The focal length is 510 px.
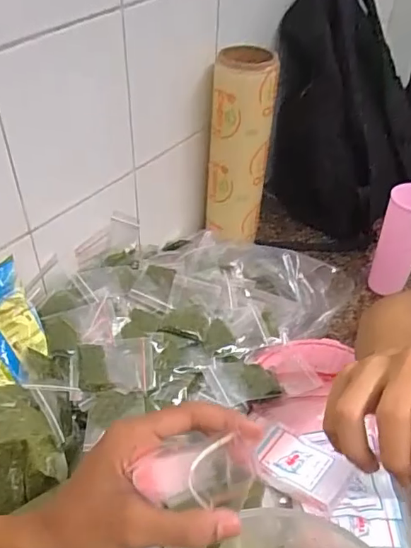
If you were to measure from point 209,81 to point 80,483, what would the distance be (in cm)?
68.4

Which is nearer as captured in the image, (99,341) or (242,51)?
(99,341)

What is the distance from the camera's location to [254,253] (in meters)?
0.838

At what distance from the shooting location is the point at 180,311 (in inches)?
28.60

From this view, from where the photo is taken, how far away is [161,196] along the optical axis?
2.862 feet

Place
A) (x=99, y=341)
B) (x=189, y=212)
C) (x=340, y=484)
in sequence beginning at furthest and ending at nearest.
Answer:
(x=189, y=212)
(x=99, y=341)
(x=340, y=484)

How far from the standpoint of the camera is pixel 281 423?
64.8 centimetres

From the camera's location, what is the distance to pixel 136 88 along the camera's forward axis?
0.760 meters

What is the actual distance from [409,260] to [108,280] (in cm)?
46.7

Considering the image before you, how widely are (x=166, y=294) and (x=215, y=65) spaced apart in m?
0.335

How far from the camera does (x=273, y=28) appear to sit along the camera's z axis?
972 millimetres

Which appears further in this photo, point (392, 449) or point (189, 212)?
point (189, 212)

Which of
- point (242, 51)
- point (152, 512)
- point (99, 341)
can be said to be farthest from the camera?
point (242, 51)

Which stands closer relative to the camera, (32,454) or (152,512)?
(152,512)

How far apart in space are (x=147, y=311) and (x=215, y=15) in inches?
17.65

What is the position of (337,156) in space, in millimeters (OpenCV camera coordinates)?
(226, -189, 958)

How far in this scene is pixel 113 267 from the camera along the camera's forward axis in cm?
78.1

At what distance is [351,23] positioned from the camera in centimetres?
93.5

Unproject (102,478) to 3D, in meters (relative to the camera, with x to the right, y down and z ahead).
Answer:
(-0.061, 0.122, 0.283)

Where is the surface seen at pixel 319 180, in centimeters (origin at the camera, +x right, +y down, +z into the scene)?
(20.1, -15.3, 97.8)

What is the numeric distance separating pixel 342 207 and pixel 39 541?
2.712 ft

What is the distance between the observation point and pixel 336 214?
3.240 ft

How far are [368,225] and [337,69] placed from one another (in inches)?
10.39
